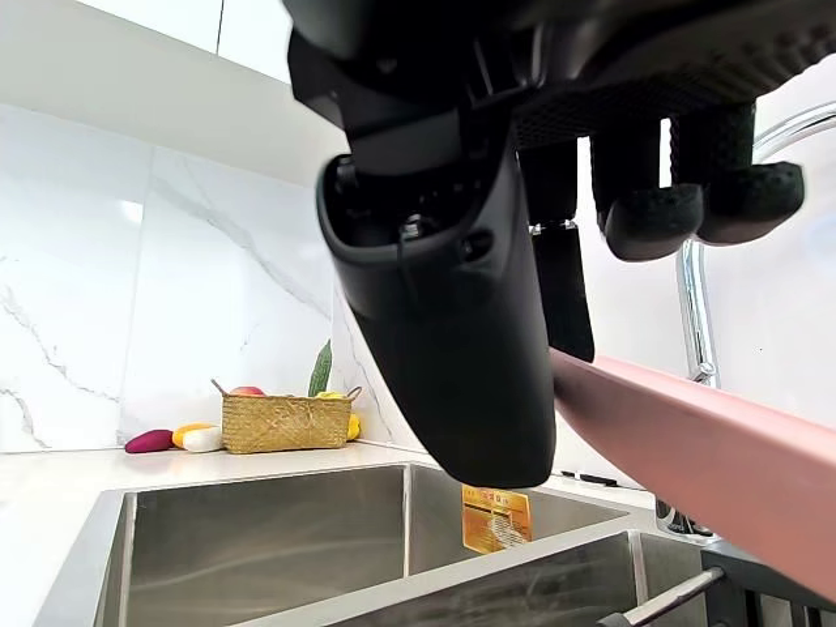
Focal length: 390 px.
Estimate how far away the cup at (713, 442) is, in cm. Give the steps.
Physical size: about 2.5 cm
Edges: (675, 508), (739, 399)
Apparent size = sqrt((739 - 675)^2 + (508 - 399)^2) = 126 px
Depth = focal length * physical size / apparent size = 390 * 2.5 / 126 = 7.7 cm
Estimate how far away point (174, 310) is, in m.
0.946
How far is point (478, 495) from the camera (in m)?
0.515
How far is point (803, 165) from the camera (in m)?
0.346
